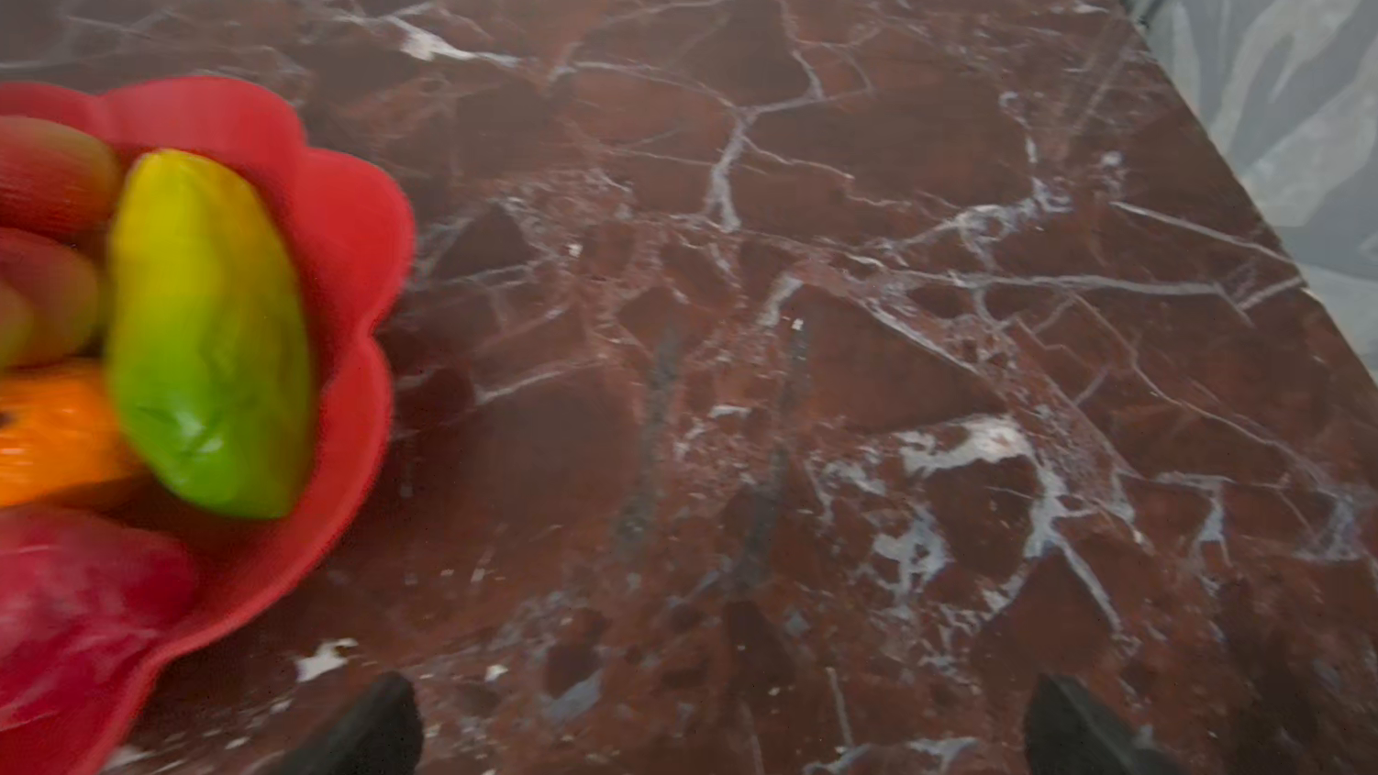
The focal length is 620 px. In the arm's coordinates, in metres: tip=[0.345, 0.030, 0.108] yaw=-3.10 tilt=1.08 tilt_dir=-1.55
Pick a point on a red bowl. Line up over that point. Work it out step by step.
Red bowl: at (208, 117)
Going straight down, the gripper lands at: (693, 754)
Gap right in the picture ≈ -0.195 m
Gap up in the picture ≈ 0.197 m
Picture right, in the arm's axes = (cos(yaw), sin(yaw)) = (cos(-3.10), sin(-3.10)) = (-0.999, -0.042)
Picture up, in the arm's axes = (-sin(yaw), cos(yaw)) = (0.042, -0.999)
Move = gap right · picture right + gap up · picture up = -0.195 · (-0.999, -0.042) + 0.197 · (0.042, -0.999) = (0.203, -0.189) m
Goal = tip + move = (0.345, 0.030) + (0.203, -0.189) = (0.548, -0.159) m
Length of the move = √(0.203² + (-0.189)²) = 0.277 m
Lined up already (within 0.02 m)? 0.277 ≥ 0.02, so no
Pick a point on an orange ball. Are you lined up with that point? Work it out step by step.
Orange ball: at (61, 457)
Going straight down, the gripper lands at: (693, 754)
Gap right in the picture ≈ -0.189 m
Gap up in the picture ≈ 0.069 m
Picture right, in the arm's axes = (cos(yaw), sin(yaw)) = (cos(-3.10), sin(-3.10)) = (-0.999, -0.042)
Picture up, in the arm's axes = (-sin(yaw), cos(yaw)) = (0.042, -0.999)
Move = gap right · picture right + gap up · picture up = -0.189 · (-0.999, -0.042) + 0.069 · (0.042, -0.999) = (0.192, -0.061) m
Goal = tip + move = (0.345, 0.030) + (0.192, -0.061) = (0.537, -0.031) m
Length of the move = √(0.192² + (-0.061)²) = 0.201 m
Lined up (within 0.02 m)? 0.201 ≥ 0.02, so no
